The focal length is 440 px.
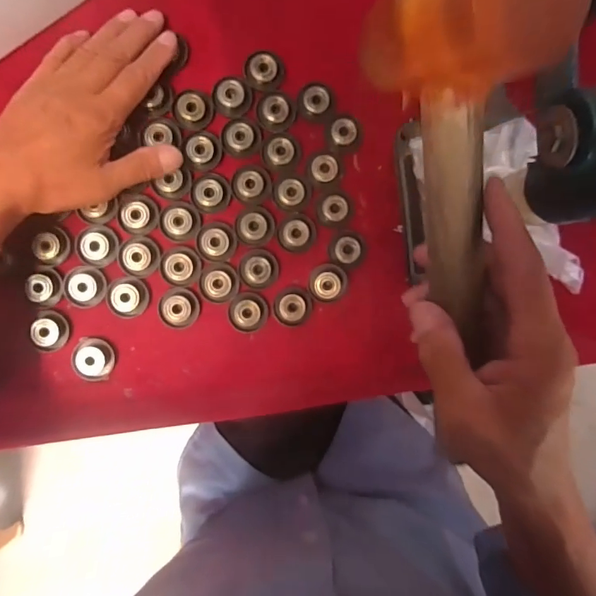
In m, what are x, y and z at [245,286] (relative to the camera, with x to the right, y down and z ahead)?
(-0.043, -0.010, 0.362)

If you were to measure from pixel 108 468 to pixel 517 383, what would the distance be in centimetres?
131.5

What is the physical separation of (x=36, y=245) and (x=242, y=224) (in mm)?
164

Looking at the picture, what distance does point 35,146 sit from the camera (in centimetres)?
29.5

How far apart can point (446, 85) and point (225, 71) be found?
8.93 inches

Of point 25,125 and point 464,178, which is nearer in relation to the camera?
point 464,178

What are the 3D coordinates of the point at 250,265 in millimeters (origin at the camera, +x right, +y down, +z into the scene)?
(-39, -27, 359)

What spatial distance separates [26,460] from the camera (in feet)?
3.49

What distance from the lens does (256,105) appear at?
1.161ft

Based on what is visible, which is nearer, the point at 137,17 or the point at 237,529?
the point at 137,17

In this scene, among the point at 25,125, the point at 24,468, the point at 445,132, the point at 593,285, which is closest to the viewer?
the point at 445,132

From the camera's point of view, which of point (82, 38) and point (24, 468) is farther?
point (24, 468)

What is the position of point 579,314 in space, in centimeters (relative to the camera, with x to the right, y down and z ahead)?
(25.0, 1.4, 38.8)

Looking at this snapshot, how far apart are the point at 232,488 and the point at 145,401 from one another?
0.17 meters

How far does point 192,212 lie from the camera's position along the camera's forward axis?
35.5 centimetres

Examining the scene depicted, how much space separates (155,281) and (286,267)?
10.8 centimetres

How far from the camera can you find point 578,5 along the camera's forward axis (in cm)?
15.6

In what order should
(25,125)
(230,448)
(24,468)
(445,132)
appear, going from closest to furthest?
(445,132), (25,125), (230,448), (24,468)

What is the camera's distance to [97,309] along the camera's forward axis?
0.36 m

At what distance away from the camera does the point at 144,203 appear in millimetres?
350

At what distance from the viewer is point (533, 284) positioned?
0.675 feet

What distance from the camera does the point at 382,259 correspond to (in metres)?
0.37

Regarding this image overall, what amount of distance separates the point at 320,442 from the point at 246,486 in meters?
0.09
